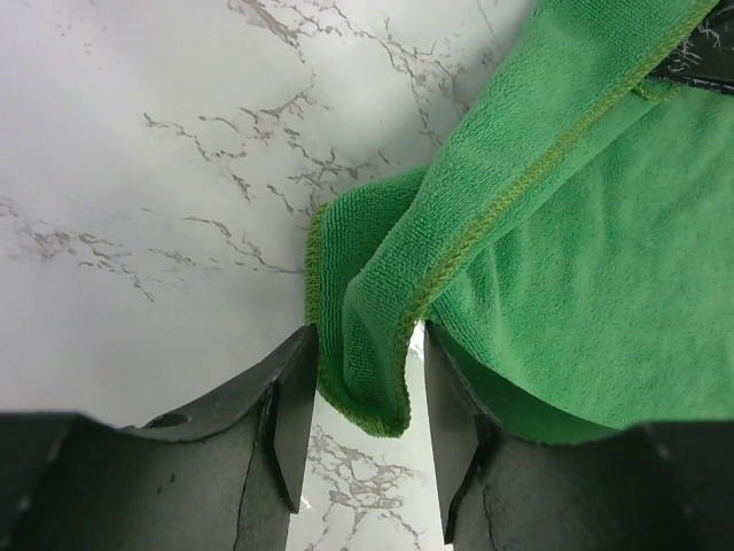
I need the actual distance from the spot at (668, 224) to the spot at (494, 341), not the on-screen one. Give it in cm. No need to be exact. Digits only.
12
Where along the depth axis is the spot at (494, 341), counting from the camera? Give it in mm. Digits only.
182
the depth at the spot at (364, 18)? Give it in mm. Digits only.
161
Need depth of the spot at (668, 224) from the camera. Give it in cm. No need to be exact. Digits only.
22
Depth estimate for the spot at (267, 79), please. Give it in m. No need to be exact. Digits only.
0.15
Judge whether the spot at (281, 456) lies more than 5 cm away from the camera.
yes
